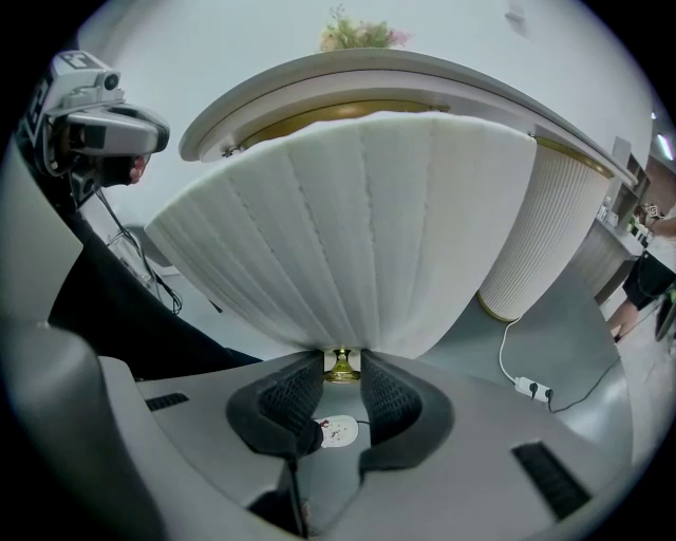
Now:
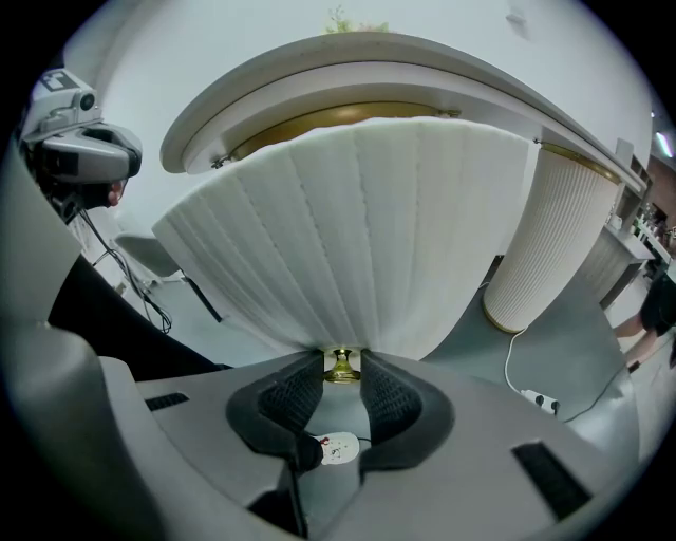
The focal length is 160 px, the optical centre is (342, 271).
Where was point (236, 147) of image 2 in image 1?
[244, 139]
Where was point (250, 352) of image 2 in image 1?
[252, 341]
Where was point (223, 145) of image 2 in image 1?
[233, 138]
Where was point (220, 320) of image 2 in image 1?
[220, 311]
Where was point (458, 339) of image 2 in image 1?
[454, 327]
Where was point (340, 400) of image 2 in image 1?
[339, 385]
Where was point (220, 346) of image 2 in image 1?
[221, 336]
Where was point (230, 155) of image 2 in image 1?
[239, 146]
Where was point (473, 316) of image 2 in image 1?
[468, 305]
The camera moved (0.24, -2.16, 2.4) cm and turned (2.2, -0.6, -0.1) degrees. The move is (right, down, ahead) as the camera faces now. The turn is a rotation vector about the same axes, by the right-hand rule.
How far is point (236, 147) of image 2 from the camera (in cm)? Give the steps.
Match in image 1: (244, 139)
Lens distortion: too large to triangulate
Depth by eye ≈ 14.9 cm
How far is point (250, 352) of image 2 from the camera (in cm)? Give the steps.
Match in image 1: (252, 341)
Lens distortion: too large to triangulate
Depth by eye ≈ 75.4 cm
